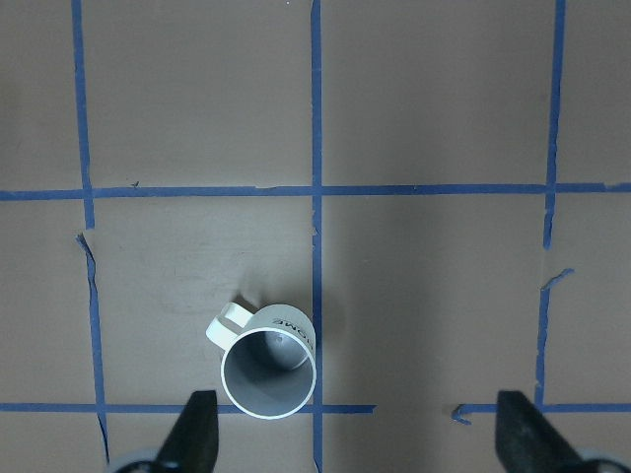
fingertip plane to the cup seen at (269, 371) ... 31.2 cm.
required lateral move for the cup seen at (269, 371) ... Left.
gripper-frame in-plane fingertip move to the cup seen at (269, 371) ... Left: 6.4 cm, down: 11.8 cm.
